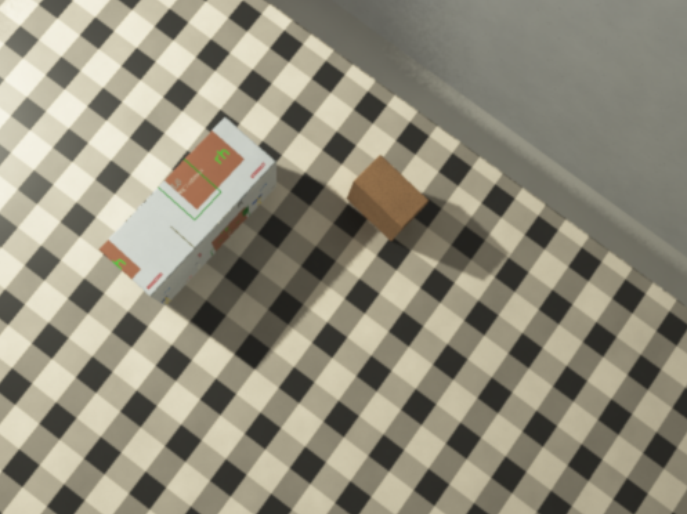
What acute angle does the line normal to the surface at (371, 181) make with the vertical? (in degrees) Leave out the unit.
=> 0
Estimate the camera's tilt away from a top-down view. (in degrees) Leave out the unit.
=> 9
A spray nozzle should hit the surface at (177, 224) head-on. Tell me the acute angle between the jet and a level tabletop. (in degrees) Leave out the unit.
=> 90
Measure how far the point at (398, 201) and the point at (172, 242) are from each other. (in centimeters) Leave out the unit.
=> 17
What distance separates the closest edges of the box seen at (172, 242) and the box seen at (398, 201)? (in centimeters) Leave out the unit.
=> 6
